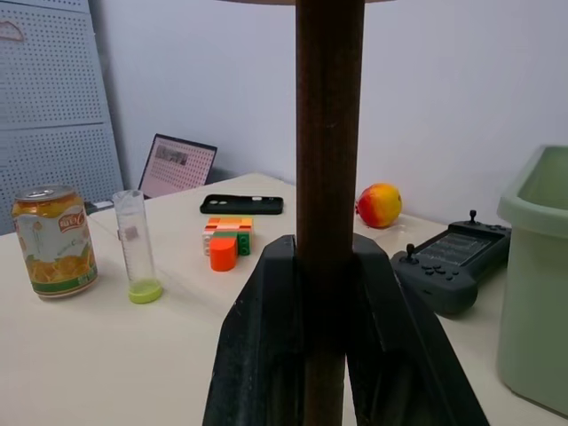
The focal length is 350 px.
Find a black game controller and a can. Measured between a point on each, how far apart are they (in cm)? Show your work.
Black game controller: pixel (445, 270), depth ≈ 35.1 cm
Can: pixel (48, 212), depth ≈ 36.0 cm
Offset in the image plane ≈ 41.0 cm
Depth offset = 36.0 − 35.1 = 0.9 cm
Total distance = √(offset in the image plane² + depth offset²) = √(41.0² + 0.9²) = 41.0 cm
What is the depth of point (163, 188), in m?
1.033
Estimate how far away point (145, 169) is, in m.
1.118
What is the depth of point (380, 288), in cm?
6.8
